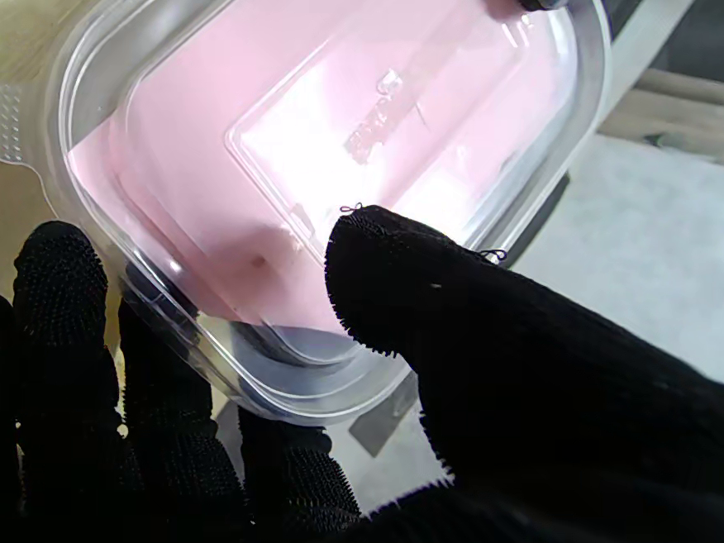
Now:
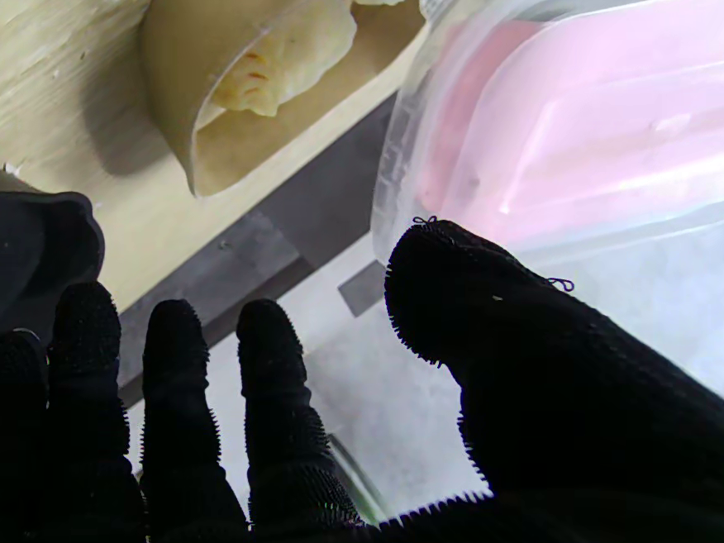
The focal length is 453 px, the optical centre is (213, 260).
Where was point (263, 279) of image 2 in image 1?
hidden
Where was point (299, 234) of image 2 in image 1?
hidden
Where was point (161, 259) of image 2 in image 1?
hidden
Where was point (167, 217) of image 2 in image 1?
hidden
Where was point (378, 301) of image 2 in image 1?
[394, 433]
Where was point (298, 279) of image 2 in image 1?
hidden
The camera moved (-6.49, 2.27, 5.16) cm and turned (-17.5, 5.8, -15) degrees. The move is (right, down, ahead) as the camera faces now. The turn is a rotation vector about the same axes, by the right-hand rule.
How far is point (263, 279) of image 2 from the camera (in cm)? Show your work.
In image 1: hidden, so can't triangulate
Depth ≈ 47.6 cm
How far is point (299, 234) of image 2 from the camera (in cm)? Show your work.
In image 1: hidden, so can't triangulate
Depth ≈ 48.2 cm
